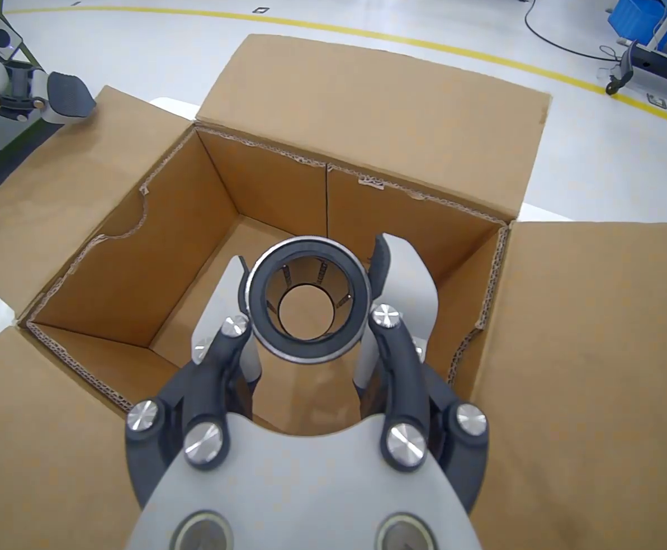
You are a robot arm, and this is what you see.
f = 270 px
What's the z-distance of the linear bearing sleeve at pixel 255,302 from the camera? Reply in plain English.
It's 10 cm away.
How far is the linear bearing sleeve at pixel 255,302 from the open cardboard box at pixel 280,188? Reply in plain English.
That's roughly 21 cm.
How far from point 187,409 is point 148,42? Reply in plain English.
288 cm
